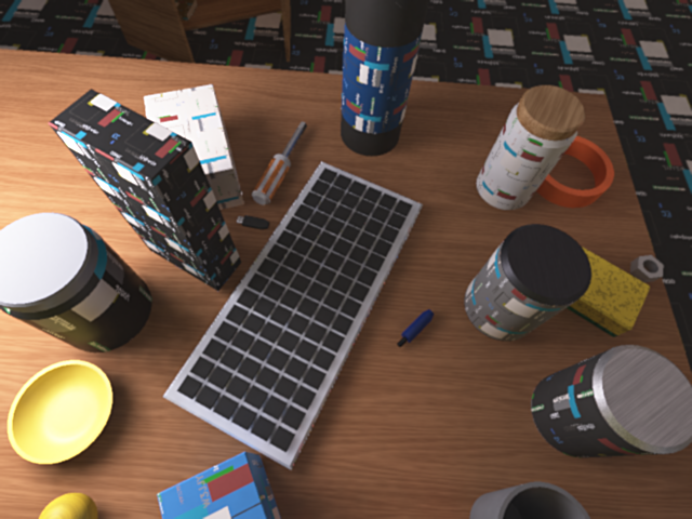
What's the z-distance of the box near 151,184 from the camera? ~271 millimeters.
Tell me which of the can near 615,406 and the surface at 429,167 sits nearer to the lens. The can near 615,406.
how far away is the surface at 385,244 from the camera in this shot ~445 millimeters.
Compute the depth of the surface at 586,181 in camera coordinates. ~516 millimeters.
